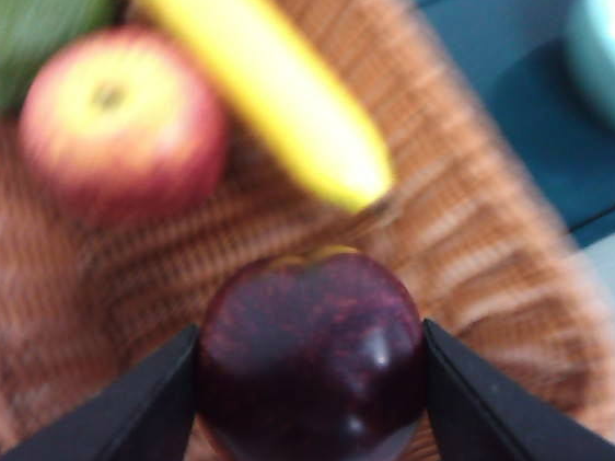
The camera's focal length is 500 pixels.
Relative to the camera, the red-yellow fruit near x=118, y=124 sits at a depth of 16.2 centimeters.
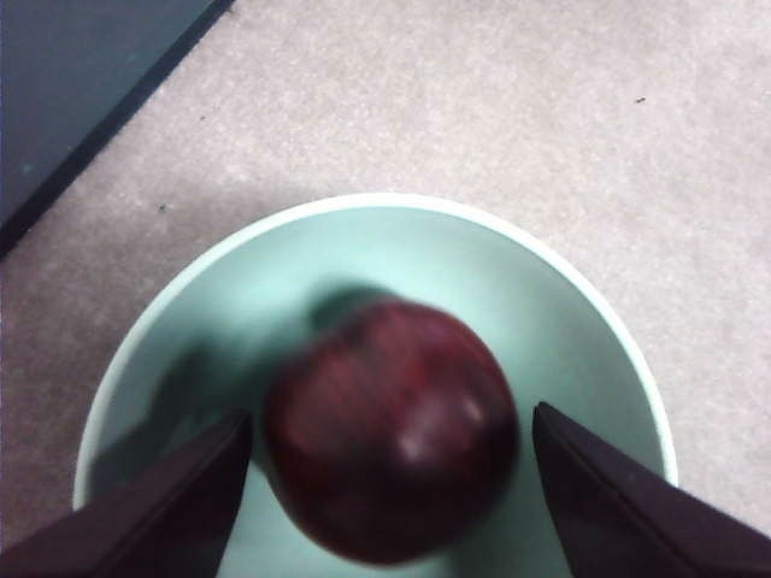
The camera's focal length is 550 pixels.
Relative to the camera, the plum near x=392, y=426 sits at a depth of 10.3 centimeters.
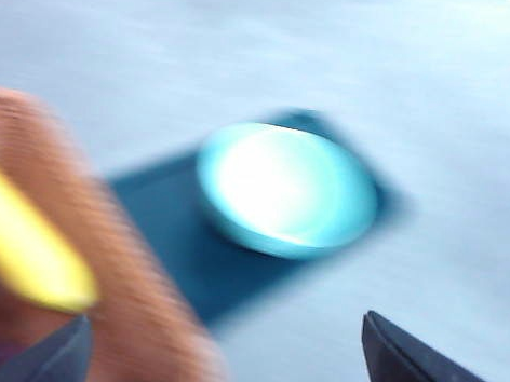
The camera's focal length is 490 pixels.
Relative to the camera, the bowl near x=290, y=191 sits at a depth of 43.0 centimeters.
